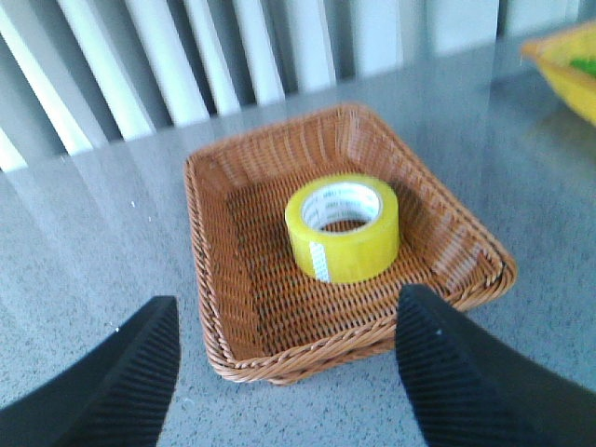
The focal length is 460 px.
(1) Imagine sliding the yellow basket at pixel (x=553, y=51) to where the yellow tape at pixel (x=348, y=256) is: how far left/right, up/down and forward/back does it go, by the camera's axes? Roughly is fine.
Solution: 31 cm to the left; 26 cm down; 24 cm back
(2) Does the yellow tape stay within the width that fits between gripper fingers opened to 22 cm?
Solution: Yes
